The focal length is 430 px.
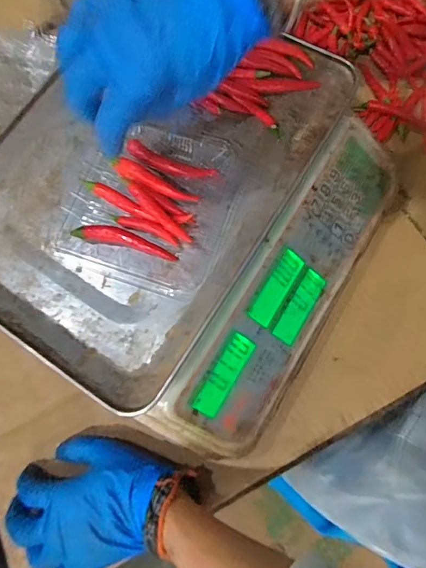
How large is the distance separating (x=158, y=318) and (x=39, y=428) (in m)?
0.20

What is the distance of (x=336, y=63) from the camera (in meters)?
0.34

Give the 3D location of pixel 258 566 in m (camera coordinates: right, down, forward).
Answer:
(0.032, 0.187, 0.314)

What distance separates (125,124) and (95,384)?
178mm

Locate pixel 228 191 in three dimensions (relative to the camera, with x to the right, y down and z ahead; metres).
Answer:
(0.013, -0.077, 0.344)

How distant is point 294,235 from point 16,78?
394mm

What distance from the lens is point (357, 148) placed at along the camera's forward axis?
0.39 meters

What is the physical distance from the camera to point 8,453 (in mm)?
432

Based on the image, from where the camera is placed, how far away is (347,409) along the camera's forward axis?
40.7 cm

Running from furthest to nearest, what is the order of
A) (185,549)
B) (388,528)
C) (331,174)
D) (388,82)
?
(388,82)
(388,528)
(331,174)
(185,549)

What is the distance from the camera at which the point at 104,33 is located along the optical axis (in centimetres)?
22.9

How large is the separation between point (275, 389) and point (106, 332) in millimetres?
156

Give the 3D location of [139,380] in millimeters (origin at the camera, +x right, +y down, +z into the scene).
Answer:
(-51, 65, 316)

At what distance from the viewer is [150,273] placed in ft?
1.10

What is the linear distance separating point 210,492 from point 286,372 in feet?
0.42

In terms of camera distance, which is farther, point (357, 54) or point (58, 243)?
point (357, 54)

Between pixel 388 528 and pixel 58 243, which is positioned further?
pixel 388 528

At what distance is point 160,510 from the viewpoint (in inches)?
13.98

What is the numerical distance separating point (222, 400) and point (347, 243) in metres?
0.18

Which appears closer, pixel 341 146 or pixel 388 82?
pixel 341 146

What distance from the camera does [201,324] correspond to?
31.7 cm

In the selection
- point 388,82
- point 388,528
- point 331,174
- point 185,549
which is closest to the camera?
point 185,549

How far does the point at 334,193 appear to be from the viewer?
1.248 feet
